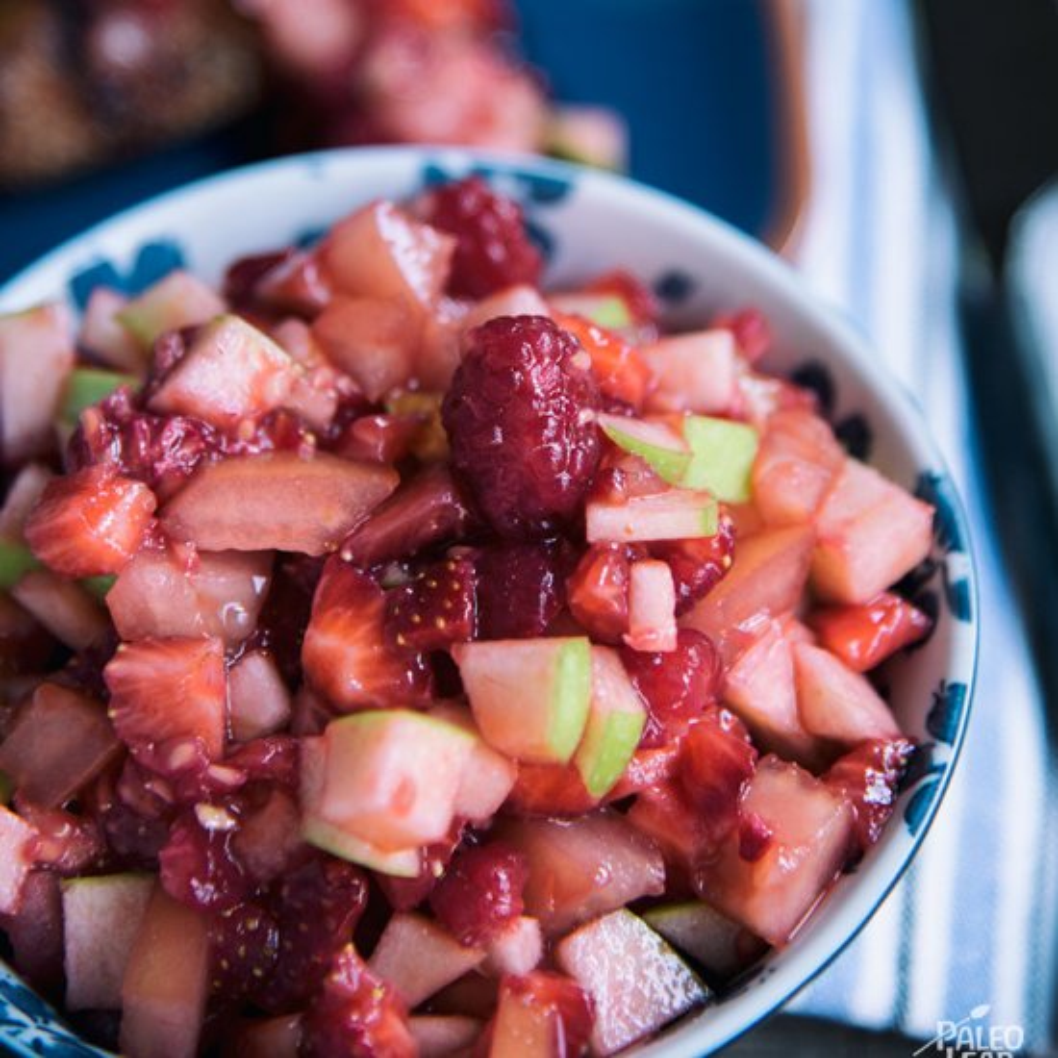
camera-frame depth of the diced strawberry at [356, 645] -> approx. 19.0 centimeters
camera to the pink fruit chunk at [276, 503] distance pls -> approx. 19.9 centimeters
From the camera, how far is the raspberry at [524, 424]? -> approx. 19.2 centimeters
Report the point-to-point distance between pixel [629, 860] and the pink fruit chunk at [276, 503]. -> approx. 5.0 centimeters
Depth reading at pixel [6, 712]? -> approx. 20.2 centimeters
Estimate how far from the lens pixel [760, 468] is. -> approx. 21.3 centimeters
